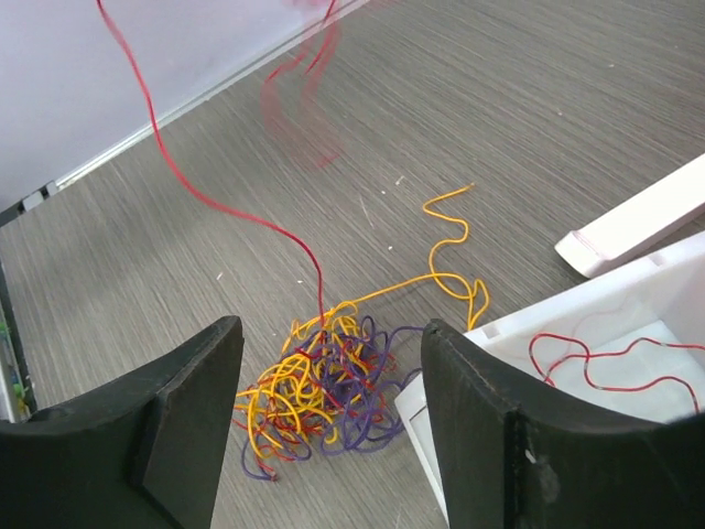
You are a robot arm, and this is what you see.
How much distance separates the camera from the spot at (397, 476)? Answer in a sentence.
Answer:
The range from the camera to the spot at (397, 476) is 277 mm.
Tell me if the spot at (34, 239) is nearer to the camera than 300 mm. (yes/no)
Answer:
no
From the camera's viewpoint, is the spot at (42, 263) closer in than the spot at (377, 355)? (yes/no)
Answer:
no
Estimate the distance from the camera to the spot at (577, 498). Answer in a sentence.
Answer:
From the lens, the spot at (577, 498) is about 57 mm away.
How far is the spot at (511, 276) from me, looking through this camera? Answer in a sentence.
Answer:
The spot at (511, 276) appears at a camera distance of 331 mm.
